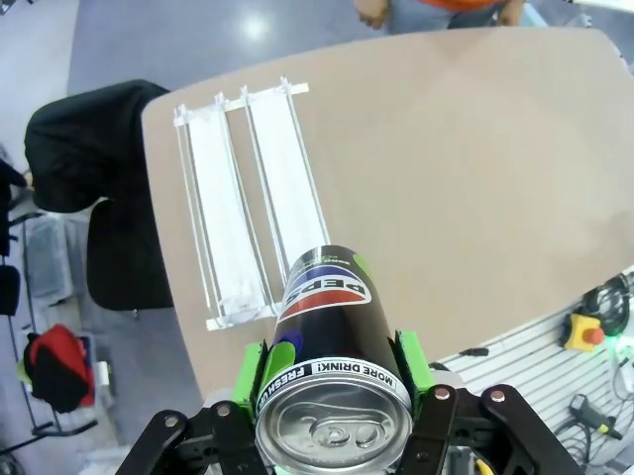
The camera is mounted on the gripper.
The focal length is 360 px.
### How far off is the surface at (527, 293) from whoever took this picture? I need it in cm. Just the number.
56.3

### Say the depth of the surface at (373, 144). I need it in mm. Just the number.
585

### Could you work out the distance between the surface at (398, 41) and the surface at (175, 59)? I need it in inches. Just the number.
56.6

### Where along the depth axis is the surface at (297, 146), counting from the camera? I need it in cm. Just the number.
57.7

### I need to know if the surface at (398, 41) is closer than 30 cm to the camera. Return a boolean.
false

